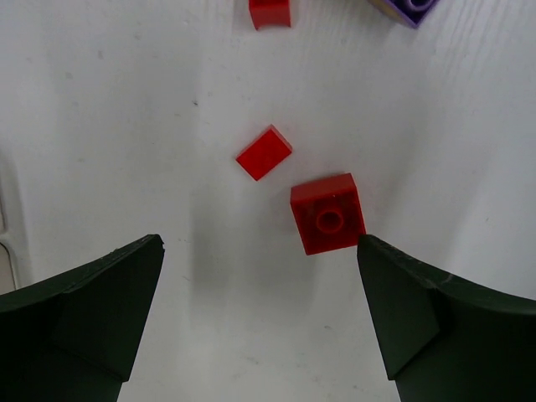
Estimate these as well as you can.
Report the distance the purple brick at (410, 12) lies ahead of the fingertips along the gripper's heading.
4.9 centimeters forward.
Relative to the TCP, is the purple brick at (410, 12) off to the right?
Yes
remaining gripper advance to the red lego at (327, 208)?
Still 1.6 centimeters.
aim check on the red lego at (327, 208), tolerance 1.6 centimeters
No
